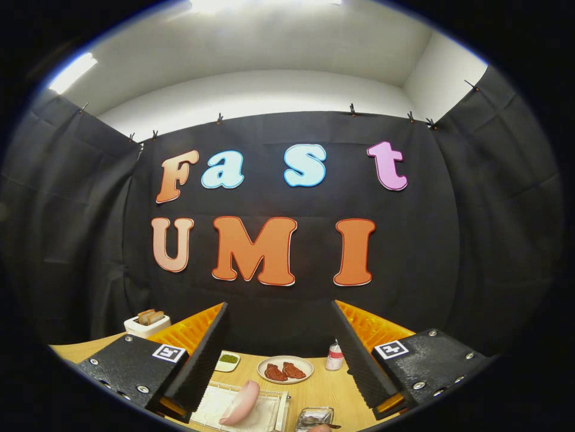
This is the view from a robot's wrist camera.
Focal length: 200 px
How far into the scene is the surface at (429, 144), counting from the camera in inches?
30.9 inches

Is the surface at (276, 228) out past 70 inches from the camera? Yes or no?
No

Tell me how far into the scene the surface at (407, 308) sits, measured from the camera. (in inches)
23.8 inches

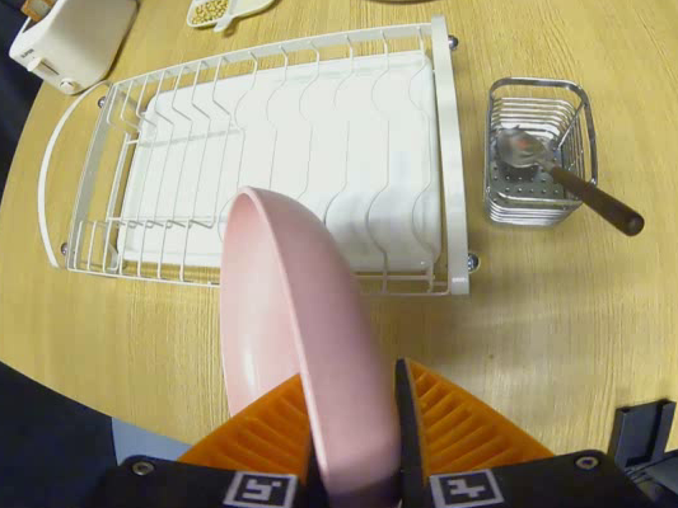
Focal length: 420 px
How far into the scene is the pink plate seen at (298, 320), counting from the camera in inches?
4.0 inches

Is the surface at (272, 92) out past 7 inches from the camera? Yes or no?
Yes

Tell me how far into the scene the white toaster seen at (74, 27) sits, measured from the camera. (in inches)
16.3 inches

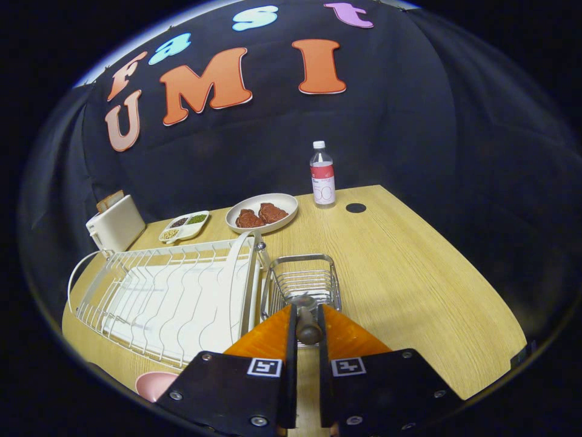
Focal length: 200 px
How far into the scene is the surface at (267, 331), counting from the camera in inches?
3.9 inches

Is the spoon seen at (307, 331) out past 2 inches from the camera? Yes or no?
Yes

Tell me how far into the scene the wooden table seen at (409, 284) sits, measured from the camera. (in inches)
9.2 inches

